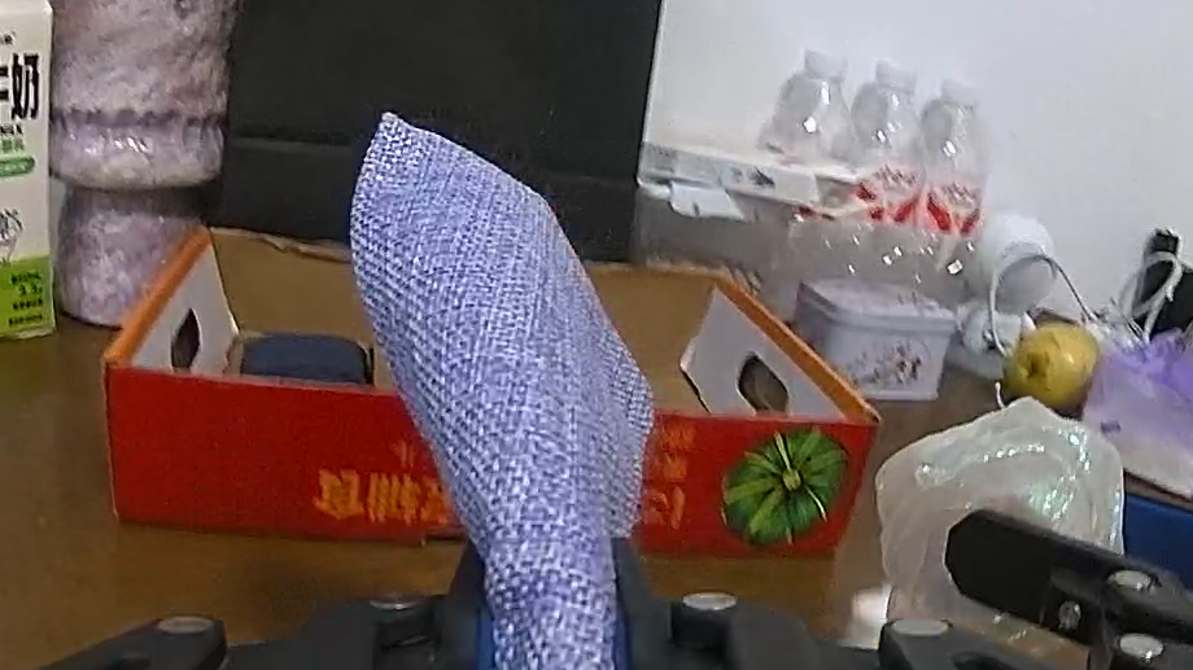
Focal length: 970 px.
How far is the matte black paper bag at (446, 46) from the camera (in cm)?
58.6
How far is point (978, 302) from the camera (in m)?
0.755
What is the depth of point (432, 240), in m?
0.149
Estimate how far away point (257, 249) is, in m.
0.565
